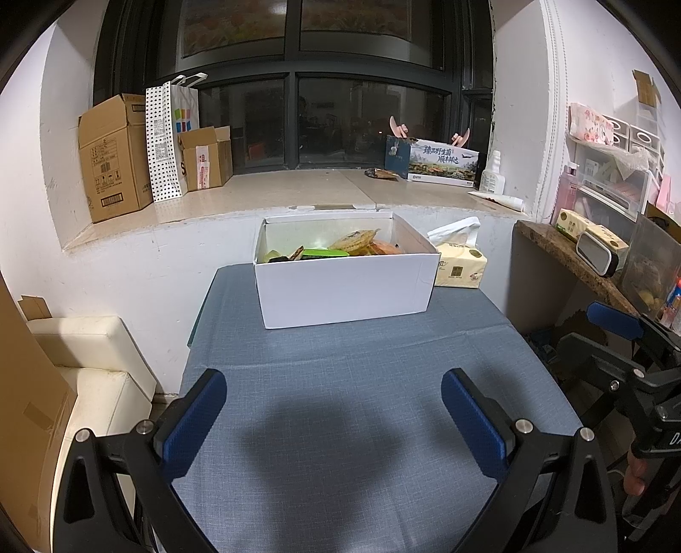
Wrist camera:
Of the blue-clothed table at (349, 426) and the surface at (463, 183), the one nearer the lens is the blue-clothed table at (349, 426).
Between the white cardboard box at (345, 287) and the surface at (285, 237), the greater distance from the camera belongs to the surface at (285, 237).
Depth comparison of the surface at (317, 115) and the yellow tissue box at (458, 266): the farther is the surface at (317, 115).
